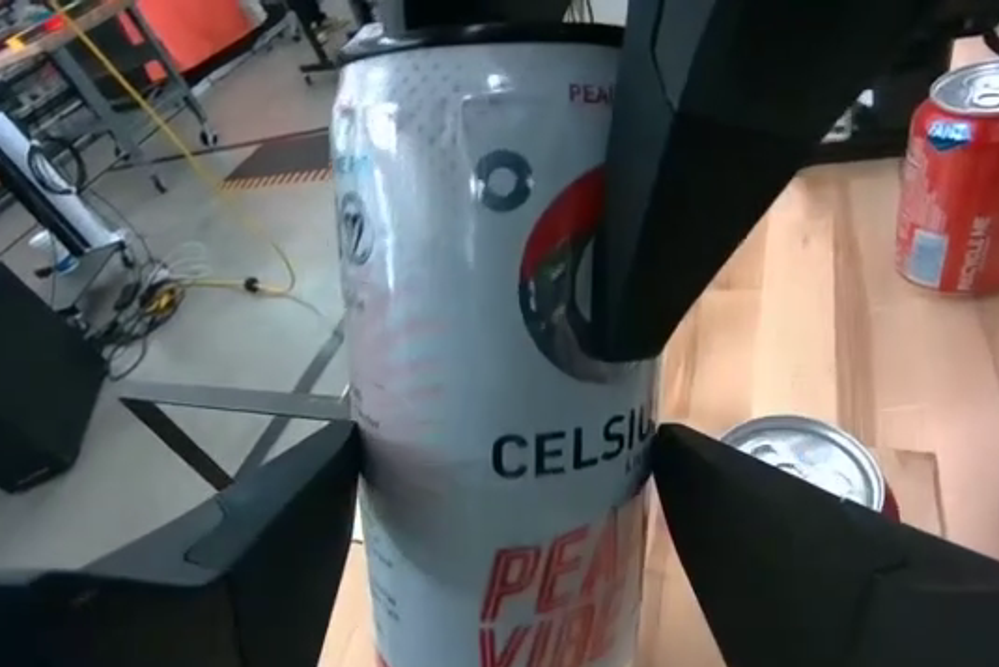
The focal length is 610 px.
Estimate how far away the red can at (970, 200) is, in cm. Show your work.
Physical size ≈ 12.9 cm
Opposite edges: (970, 66), (970, 294)
Apparent size = 294 − 66 = 228 px
Depth = focal length × physical size / apparent size = 610 × 12.9 / 228 = 34.5 cm
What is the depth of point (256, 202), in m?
3.218
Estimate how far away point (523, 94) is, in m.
0.075
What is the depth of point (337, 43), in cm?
450.5
